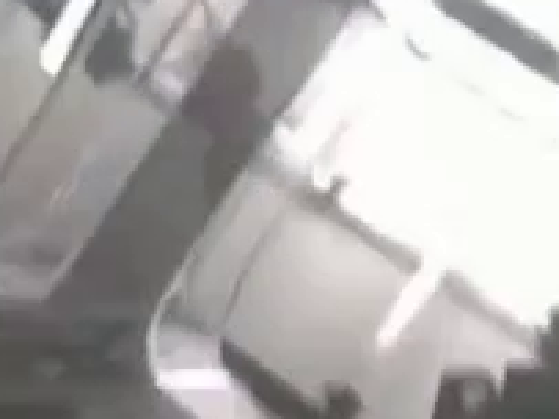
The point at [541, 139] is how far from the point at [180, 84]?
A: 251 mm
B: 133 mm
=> B
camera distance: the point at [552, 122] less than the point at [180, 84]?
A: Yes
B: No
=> A
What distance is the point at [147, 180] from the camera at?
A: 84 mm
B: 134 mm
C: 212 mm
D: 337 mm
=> D
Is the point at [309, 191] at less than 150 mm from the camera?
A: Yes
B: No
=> B
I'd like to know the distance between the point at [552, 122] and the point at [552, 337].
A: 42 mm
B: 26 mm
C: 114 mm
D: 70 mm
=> D
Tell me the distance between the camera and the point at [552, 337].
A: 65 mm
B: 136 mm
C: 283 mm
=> C
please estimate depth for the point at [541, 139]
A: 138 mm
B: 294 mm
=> B
